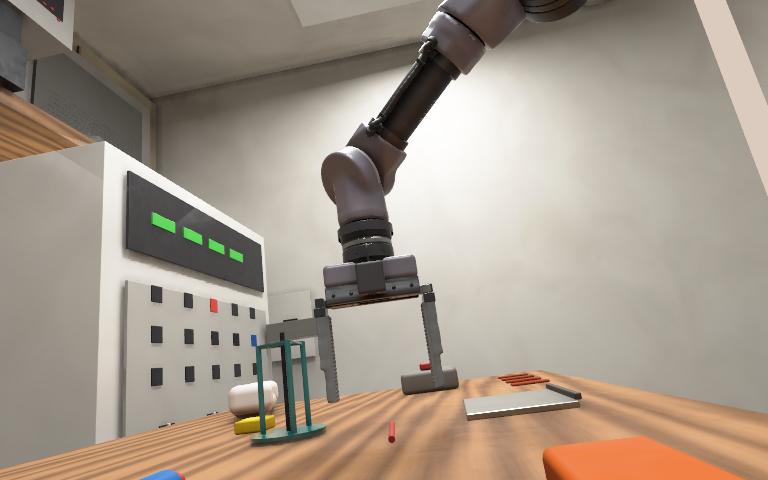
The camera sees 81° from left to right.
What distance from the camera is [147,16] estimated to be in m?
2.33

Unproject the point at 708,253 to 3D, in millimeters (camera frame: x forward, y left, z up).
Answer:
(2255, -1616, -67)

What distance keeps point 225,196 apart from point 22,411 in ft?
5.74

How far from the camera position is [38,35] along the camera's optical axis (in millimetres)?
1657

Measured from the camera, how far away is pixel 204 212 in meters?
1.77

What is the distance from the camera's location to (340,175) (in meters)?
0.56

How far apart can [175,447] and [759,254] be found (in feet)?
8.74

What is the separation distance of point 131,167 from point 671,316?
94.48 inches

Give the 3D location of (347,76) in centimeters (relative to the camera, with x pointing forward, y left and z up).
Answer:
(280.1, 22.6, 101.2)

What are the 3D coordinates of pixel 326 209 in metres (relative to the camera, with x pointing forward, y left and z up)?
(2.608, 0.331, 0.176)

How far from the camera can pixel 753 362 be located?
2.11 metres

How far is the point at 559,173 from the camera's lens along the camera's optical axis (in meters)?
2.46

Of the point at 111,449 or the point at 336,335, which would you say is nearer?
the point at 111,449

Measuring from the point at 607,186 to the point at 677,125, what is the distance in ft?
1.67

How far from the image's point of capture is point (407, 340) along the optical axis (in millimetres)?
2365

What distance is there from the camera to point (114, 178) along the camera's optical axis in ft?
4.23

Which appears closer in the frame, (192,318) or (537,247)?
(192,318)

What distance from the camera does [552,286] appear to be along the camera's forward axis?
2325 millimetres

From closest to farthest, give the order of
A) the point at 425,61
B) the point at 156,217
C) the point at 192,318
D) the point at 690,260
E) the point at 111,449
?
the point at 425,61 → the point at 111,449 → the point at 156,217 → the point at 192,318 → the point at 690,260

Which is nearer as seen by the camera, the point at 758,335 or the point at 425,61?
the point at 425,61

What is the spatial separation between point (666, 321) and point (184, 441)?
2257 millimetres

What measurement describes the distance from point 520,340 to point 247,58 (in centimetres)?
224.6

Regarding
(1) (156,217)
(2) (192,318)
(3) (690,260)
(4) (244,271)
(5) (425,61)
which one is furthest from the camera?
(3) (690,260)
